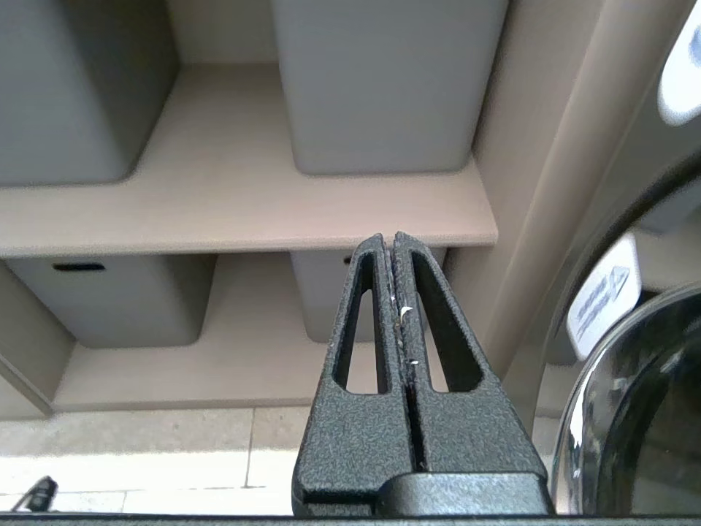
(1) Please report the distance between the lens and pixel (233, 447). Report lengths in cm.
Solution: The depth is 82.6cm.
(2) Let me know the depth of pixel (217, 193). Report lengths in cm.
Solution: 60.9cm, roughly.
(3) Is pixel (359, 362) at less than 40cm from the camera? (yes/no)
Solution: No
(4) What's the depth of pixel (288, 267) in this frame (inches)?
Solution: It's about 41.4in away.
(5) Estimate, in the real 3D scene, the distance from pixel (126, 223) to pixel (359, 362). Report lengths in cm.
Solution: About 49.6cm.
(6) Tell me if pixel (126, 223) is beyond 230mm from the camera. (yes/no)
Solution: Yes
